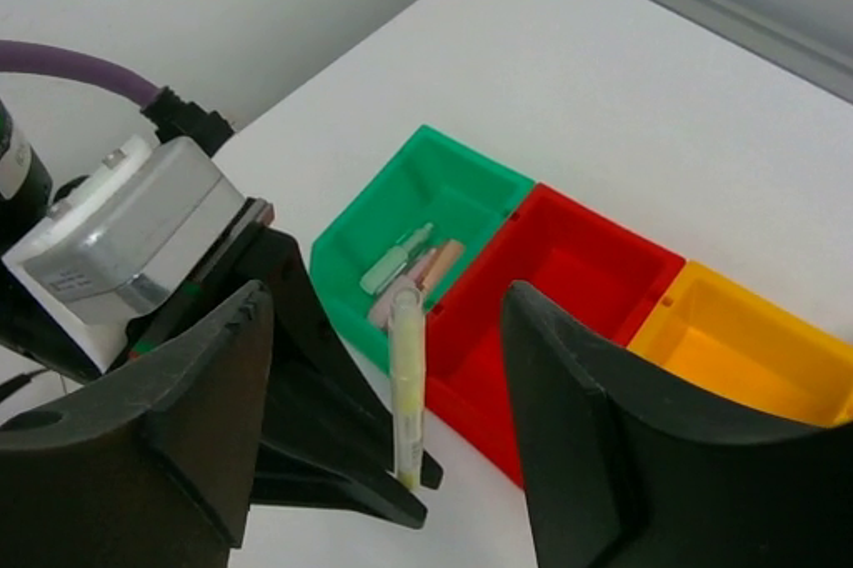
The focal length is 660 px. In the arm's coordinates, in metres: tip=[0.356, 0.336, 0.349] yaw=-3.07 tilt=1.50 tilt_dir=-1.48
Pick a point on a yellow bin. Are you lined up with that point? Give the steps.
Yellow bin: pixel (713, 333)
Going straight down, the gripper lands at: (564, 550)
Gap right in the picture ≈ 0.124 m
Gap up in the picture ≈ 0.124 m
Picture right, in the arm's axes = (cos(yaw), sin(yaw)) = (cos(-3.07), sin(-3.07)) = (-0.997, -0.072)
Picture up, in the arm's axes = (-sin(yaw), cos(yaw)) = (0.072, -0.997)
Move = gap right * picture right + gap up * picture up = 0.124 * (-0.997, -0.072) + 0.124 * (0.072, -0.997) = (-0.115, -0.133) m
New position = tip + move = (0.356, 0.336) + (-0.115, -0.133) = (0.241, 0.203) m
Length of the move = sqrt((-0.115)^2 + (-0.133)^2) = 0.176 m
Lined up (within 0.02 m)? 0.176 >= 0.02, so no
